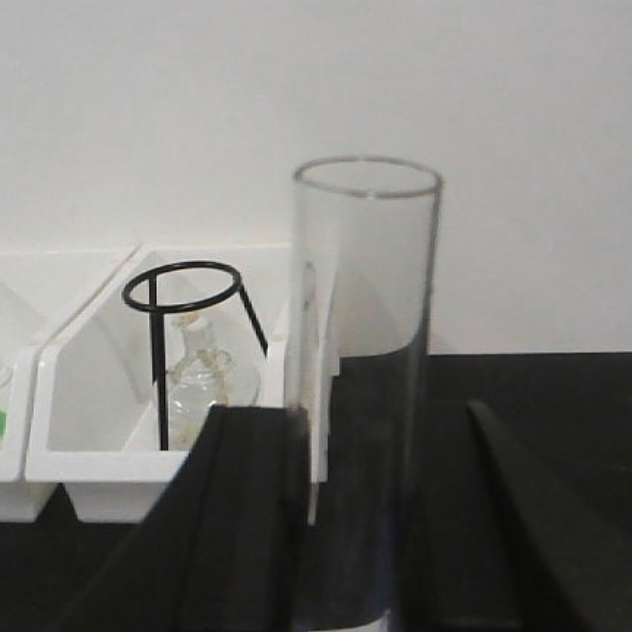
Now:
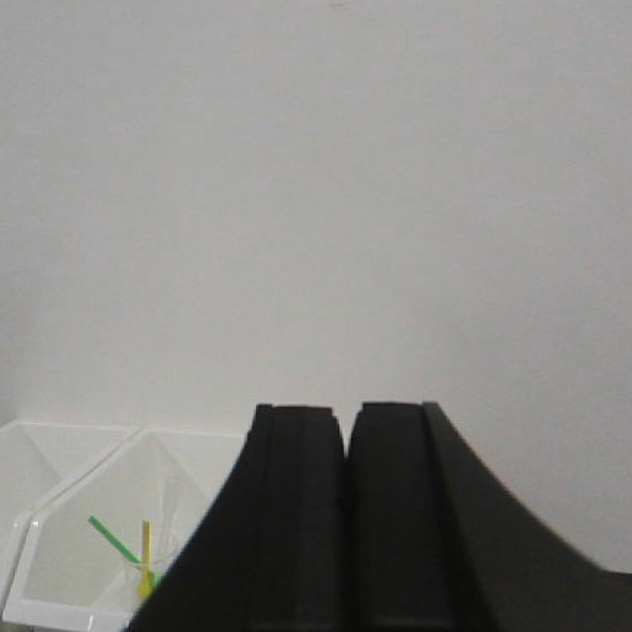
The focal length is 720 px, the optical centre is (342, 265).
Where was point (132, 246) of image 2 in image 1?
out of view
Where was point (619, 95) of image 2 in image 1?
out of view
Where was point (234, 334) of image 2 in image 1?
[56, 126]
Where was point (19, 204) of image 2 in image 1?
out of view
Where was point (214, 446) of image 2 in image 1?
[51, 266]
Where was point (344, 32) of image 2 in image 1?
out of view
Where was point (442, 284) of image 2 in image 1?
[308, 43]
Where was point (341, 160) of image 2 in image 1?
out of view
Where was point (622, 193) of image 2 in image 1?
out of view
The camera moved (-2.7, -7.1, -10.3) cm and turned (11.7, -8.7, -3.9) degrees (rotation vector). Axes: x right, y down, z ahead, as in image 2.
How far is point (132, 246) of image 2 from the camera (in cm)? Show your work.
In image 1: out of view, so can't triangulate
Depth by eye ~ 74.8 cm
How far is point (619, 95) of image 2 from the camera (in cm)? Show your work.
In image 1: out of view, so can't triangulate
Depth by eye ~ 61.9 cm
